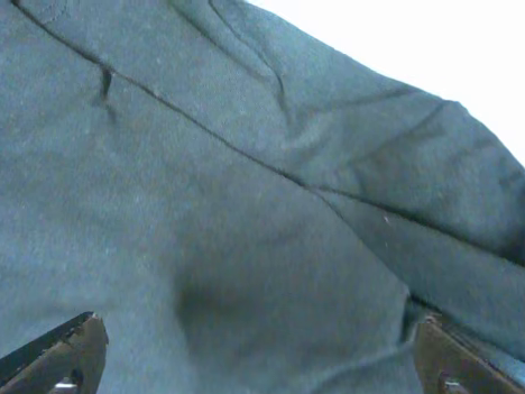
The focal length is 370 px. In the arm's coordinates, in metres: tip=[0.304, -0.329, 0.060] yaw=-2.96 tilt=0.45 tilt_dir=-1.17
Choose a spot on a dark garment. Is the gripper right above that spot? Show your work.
Dark garment: at (176, 175)
Going straight down, the gripper lands at: (272, 291)
Offset right in the image ~ -0.039 m
Offset up in the image ~ 0.046 m
Image right, in the arm's axes = (cos(yaw), sin(yaw)) = (cos(-2.96), sin(-2.96)) = (-0.984, -0.181)
Image up, in the arm's axes = (-sin(yaw), cos(yaw)) = (0.181, -0.984)
Move = offset right * image right + offset up * image up = -0.039 * (-0.984, -0.181) + 0.046 * (0.181, -0.984) = (0.047, -0.038) m
Target = tip + move = (0.304, -0.329) + (0.047, -0.038) = (0.351, -0.367) m
Distance to move = sqrt(0.047**2 + (-0.038)**2) = 0.060 m
Lined up (within 0.02 m)? 0.060 >= 0.02, so no
